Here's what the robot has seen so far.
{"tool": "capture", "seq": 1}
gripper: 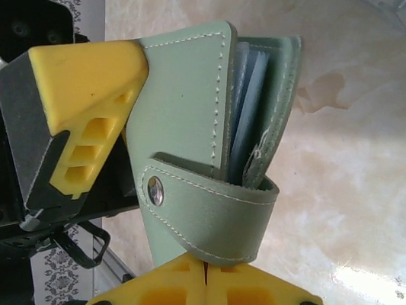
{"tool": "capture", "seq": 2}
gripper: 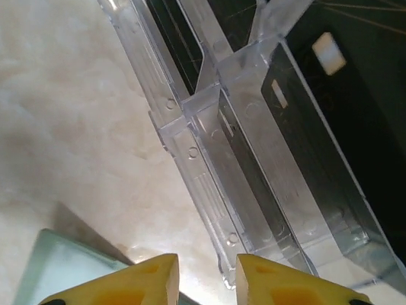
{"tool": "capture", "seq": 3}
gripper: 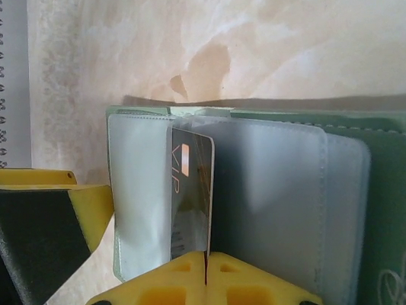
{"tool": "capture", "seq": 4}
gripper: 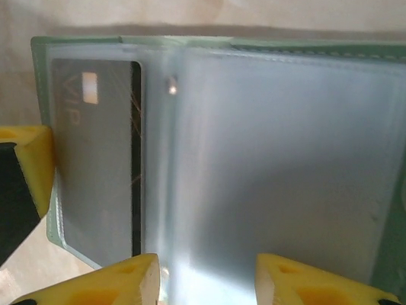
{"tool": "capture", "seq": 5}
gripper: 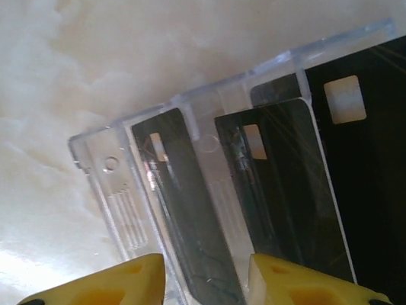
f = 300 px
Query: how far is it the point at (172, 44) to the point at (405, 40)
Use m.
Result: 0.116
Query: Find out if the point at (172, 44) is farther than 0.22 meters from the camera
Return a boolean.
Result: false
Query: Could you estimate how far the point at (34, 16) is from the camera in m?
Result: 0.147
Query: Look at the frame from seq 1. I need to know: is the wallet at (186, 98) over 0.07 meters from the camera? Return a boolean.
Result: true
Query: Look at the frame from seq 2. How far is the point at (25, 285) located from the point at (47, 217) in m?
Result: 0.060
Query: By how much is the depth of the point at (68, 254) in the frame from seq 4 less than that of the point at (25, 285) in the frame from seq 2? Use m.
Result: 0.075
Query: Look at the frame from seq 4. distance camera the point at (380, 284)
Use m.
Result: 0.082
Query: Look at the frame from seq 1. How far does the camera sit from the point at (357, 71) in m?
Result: 0.196
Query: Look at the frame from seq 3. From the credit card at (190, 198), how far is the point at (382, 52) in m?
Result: 0.077
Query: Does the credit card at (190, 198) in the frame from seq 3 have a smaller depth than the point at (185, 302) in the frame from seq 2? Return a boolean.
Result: true
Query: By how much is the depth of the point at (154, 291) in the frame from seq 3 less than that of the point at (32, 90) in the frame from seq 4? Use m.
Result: 0.083
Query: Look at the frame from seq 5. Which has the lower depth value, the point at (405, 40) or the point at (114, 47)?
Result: point at (405, 40)
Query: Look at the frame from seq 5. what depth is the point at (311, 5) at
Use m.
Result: 0.160
